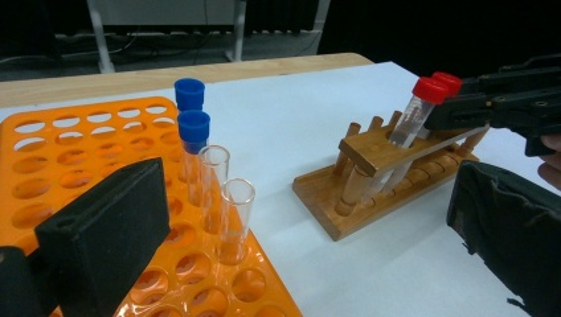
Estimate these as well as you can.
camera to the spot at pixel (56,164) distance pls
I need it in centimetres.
19 cm

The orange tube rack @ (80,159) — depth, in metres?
0.20 m

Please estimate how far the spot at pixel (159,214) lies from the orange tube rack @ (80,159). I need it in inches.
6 in

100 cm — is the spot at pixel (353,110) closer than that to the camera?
Yes

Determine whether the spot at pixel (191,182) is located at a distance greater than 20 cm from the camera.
No

